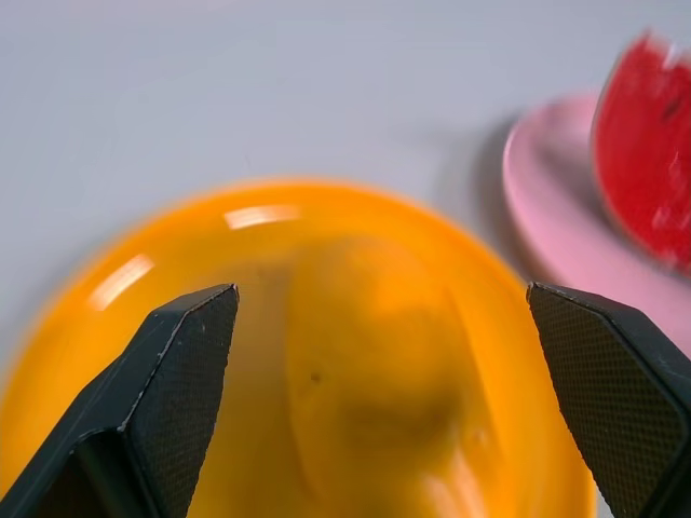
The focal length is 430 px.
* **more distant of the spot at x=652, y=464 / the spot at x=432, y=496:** the spot at x=432, y=496
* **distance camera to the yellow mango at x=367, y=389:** 11cm
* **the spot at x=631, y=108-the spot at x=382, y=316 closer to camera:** the spot at x=382, y=316
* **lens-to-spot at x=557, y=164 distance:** 25cm
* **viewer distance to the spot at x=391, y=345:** 11cm
